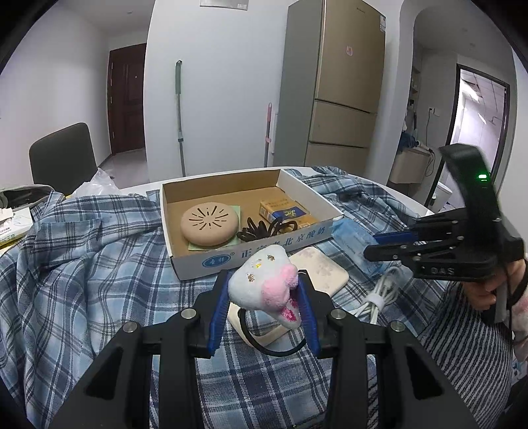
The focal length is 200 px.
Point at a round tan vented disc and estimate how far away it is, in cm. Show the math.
Pixel: (209, 224)
Opposite edges: (180, 228), (239, 220)
Size in pixels = √((239 - 180)² + (228 - 220)²) = 60 px
True size ≈ 8.0 cm
Depth = focal length × true size / size in pixels = 200 × 8.0 / 60 = 26.7 cm
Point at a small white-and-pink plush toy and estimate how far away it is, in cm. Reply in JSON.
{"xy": [267, 287], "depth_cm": 9.9}
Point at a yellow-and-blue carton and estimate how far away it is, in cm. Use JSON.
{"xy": [285, 211], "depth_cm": 31.2}
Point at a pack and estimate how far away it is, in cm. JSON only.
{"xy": [349, 234], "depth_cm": 22.9}
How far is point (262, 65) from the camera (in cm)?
109.2
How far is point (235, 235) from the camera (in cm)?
27.3
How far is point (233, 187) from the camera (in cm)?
37.9
